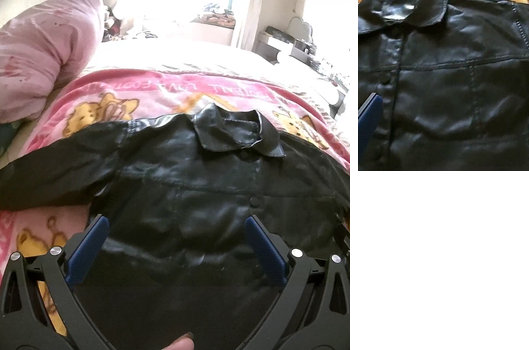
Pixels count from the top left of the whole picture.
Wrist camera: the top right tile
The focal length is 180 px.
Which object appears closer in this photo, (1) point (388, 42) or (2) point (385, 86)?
(2) point (385, 86)

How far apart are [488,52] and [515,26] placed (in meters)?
0.067

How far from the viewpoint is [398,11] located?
1.044ft

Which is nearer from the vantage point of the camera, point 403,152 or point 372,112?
point 372,112

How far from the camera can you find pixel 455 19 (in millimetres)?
291

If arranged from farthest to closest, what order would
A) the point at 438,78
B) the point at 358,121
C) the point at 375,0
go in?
the point at 375,0
the point at 438,78
the point at 358,121

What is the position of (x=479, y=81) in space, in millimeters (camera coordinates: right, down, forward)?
(46, -4, 230)

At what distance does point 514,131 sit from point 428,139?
9.7 cm

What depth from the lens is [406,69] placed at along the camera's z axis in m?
0.253

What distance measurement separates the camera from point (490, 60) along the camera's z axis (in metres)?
0.241

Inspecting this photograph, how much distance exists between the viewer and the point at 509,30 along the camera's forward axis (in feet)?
0.849

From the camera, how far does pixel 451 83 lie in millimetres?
236

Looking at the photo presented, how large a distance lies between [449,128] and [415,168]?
6.0 cm

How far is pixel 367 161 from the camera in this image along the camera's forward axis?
0.187m

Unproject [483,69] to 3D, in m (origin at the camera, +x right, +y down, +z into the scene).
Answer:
(0.052, -0.020, 0.238)

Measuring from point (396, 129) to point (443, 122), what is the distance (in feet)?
0.186

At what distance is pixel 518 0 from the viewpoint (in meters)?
0.344

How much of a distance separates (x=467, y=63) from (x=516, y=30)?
0.318 ft

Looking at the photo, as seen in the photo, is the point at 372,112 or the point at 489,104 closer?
the point at 372,112

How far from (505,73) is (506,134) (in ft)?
0.259

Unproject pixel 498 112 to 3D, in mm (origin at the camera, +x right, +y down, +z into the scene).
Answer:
(63, 33, 207)

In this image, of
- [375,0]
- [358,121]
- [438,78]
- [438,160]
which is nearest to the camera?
[358,121]

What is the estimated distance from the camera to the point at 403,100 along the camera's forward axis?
22.8 cm
